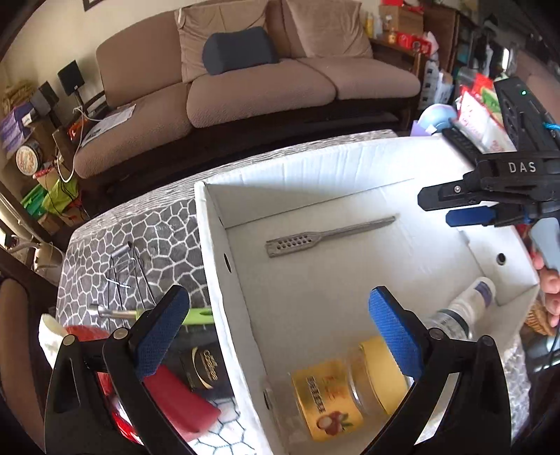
### Using depth, how far is the white cardboard box at pixel x=315, y=168 from the stone-pattern tablecloth at pixel x=158, y=228?
around 10.9 in

### distance camera the yellow-labelled jar at pixel x=336, y=396
around 5.4 in

### Can you tell me whether the surface at x=383, y=315 or the white cardboard box at pixel x=315, y=168 is closer to the camera?
the surface at x=383, y=315

### Which of the surface at x=362, y=63 and the surface at x=208, y=99 is at the greater distance from the camera?
the surface at x=362, y=63

### depth from camera for the stone-pattern tablecloth at pixel x=158, y=228
around 13.2 in

### Need depth of the flat metal utensil at pixel x=326, y=236 from the camera.
around 11.5 in

